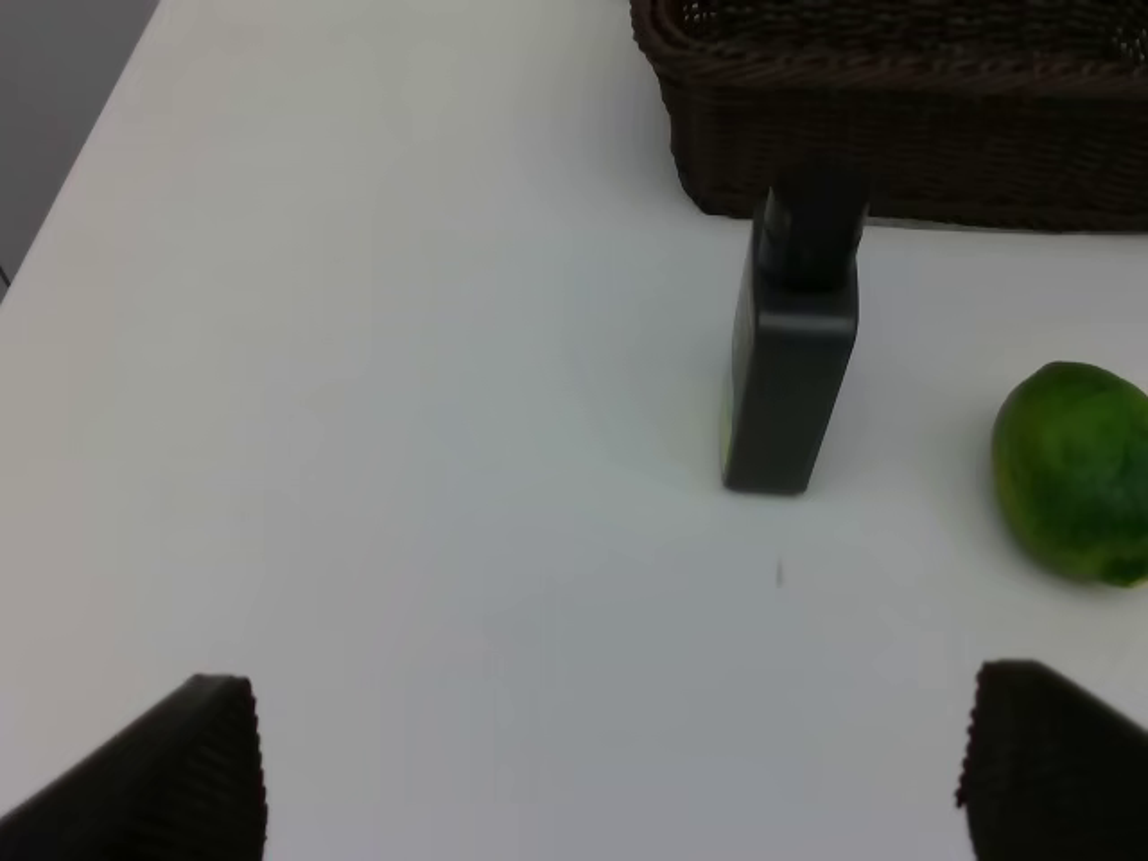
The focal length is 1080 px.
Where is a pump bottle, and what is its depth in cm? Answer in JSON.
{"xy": [790, 359], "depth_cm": 35.7}
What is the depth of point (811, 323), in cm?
35.0
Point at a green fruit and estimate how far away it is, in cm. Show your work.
Location: (1077, 470)
Opposite edges: (1069, 363), (1069, 578)
Span in pixels = 578 - 363 = 215 px
Actual span ≈ 8.0 cm
Distance from the camera = focal length × actual span / span in pixels = 1080 × 8.0 / 215 = 40.2 cm
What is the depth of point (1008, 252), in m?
0.516
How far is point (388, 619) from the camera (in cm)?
39.8
